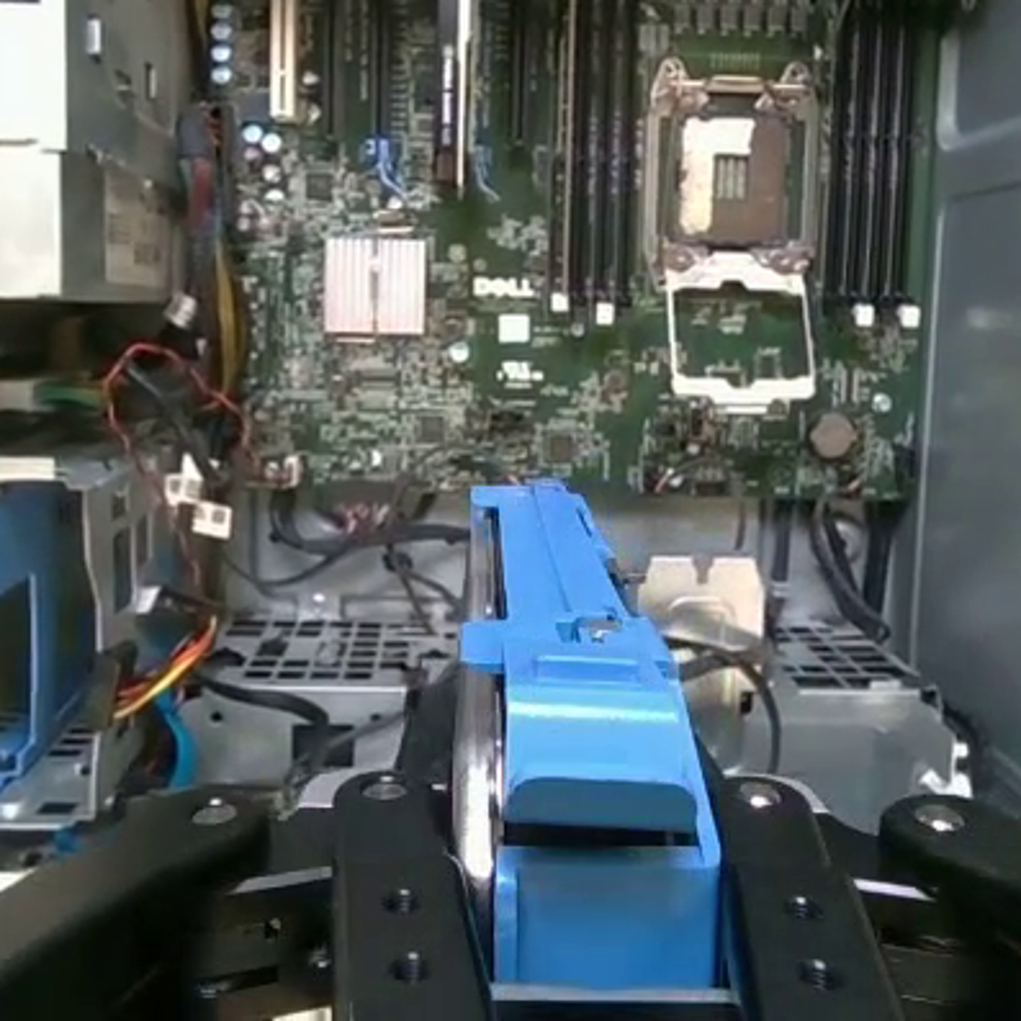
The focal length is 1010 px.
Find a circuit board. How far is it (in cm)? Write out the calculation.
Pixel: (495, 183)
Edges: (238, 170), (837, 157)
Size in pixels = sqrt((837 - 238)^2 + (170 - 157)^2) = 599 px
True size: about 26.8 cm
Depth = focal length * true size / size in pixels = 1010 * 26.8 / 599 = 45.2 cm
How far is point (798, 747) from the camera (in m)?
0.390
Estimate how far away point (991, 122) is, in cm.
41.5
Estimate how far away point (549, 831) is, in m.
0.093
